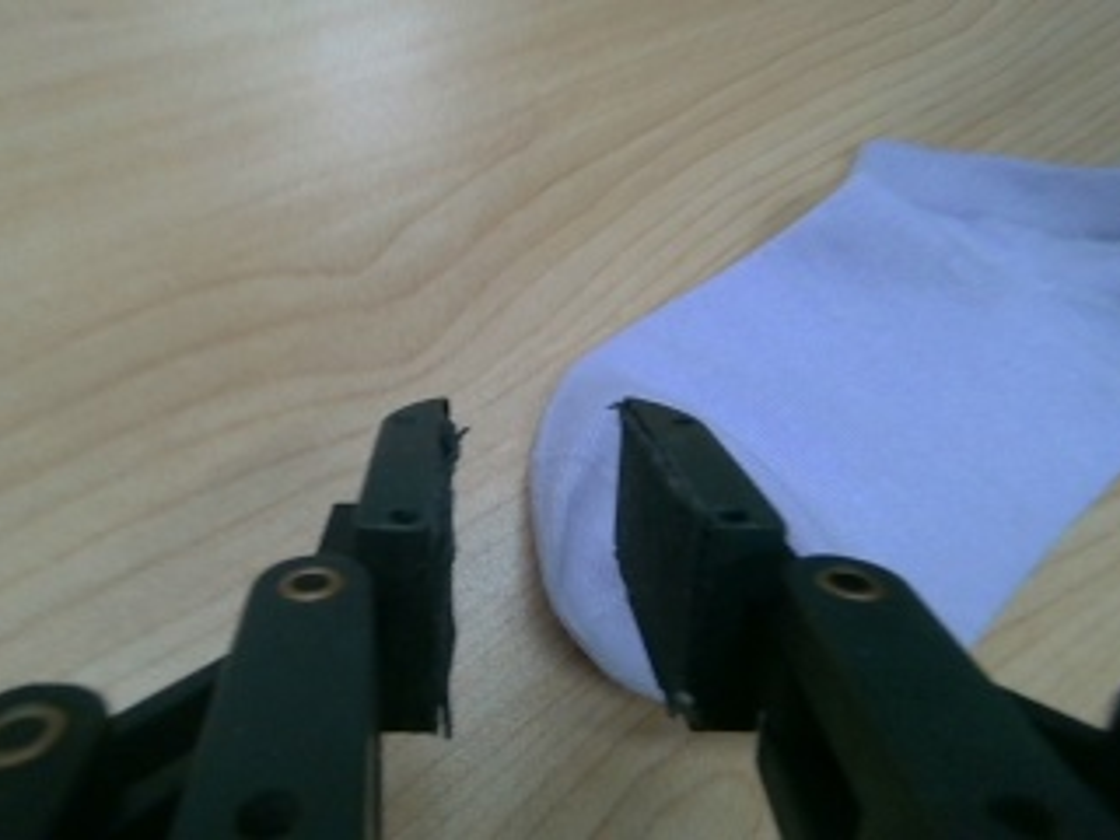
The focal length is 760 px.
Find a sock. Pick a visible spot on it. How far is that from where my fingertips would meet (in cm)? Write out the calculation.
Where the fingertips would meet: pixel (523, 470), depth ~ 11.4 cm
Sock: pixel (936, 362), depth ~ 16.0 cm
Ahead = object depth - fingertip depth = 16.0 - 11.4 = 4.6 cm
Right of the fingertips ~ 9.1 cm
Down from the fingertips ~ -2.0 cm
Distance = sqrt(ahead**2 + right**2 + down**2) = sqrt(4.6**2 + 9.1**2 + (-2.0)**2) = 10.4 cm
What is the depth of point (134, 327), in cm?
14.7
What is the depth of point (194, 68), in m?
0.186
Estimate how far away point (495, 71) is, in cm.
19.7
